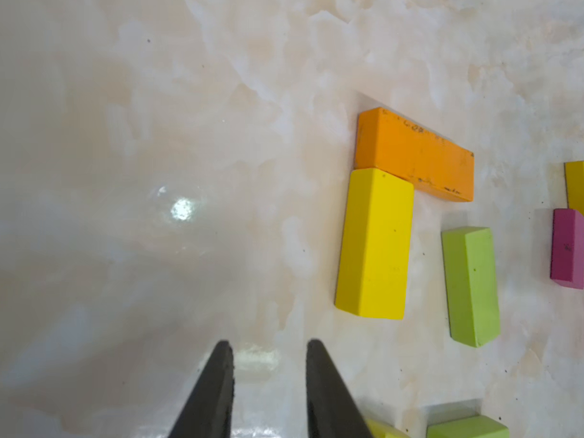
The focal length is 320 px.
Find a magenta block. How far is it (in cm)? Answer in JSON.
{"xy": [568, 248], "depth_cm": 27.3}
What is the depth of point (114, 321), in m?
0.098
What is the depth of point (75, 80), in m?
0.097
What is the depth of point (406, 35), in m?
0.189
